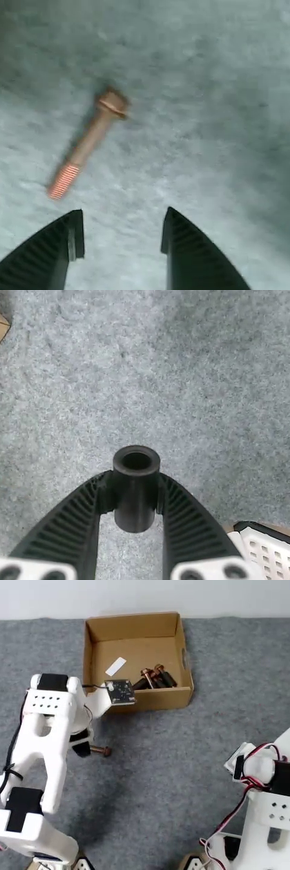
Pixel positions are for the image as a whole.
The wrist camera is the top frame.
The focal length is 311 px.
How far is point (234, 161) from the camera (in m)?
0.185
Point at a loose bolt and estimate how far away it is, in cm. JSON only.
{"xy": [90, 142], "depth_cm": 18.2}
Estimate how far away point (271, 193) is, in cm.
19.1
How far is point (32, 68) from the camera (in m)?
0.167
